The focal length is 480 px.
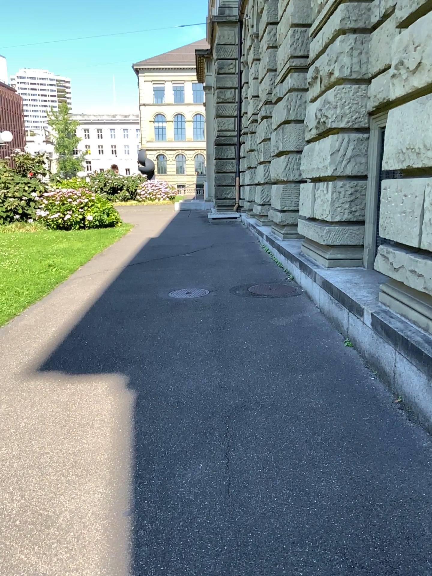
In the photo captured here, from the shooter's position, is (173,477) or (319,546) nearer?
(319,546)

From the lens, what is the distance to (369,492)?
7.40 feet

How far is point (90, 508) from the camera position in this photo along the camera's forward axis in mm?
2234

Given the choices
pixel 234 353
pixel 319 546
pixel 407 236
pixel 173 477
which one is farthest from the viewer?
pixel 234 353

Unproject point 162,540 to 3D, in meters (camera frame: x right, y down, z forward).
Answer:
(-0.22, 1.09, 2.03)

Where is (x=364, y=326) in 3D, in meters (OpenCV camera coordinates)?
(1.22, 0.36, 3.92)

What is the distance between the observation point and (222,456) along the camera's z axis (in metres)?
2.62

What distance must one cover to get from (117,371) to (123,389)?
36 centimetres

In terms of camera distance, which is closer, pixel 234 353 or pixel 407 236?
pixel 407 236

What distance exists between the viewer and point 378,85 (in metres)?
4.70

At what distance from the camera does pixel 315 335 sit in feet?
14.6

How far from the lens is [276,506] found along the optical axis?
219 centimetres

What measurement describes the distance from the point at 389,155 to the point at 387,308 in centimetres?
112

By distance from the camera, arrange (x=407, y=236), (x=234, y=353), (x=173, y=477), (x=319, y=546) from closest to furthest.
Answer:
1. (x=319, y=546)
2. (x=173, y=477)
3. (x=407, y=236)
4. (x=234, y=353)

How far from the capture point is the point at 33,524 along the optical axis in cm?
214

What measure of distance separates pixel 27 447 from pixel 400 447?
2096 millimetres

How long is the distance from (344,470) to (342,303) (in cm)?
251

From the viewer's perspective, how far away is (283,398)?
3.26m

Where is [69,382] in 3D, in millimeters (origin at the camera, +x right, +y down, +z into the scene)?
(-1104, 766, 3645)

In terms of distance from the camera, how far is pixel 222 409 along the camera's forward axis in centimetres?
315

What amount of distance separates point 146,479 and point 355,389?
1.62 meters

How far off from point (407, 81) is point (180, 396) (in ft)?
8.69
